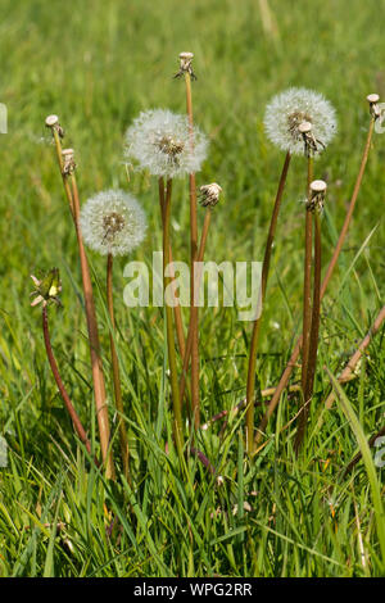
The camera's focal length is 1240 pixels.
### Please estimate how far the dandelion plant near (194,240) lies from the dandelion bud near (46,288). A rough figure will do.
It's about 9 centimetres.

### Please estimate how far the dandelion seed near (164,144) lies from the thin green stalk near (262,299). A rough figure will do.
It's about 10 centimetres.

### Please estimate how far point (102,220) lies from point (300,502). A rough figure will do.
It's about 20 centimetres.

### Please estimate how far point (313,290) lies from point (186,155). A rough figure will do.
It's about 11 centimetres.

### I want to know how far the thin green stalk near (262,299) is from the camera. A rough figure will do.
Roughly 69 centimetres from the viewpoint.

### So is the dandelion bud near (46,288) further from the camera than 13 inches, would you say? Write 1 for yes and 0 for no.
1

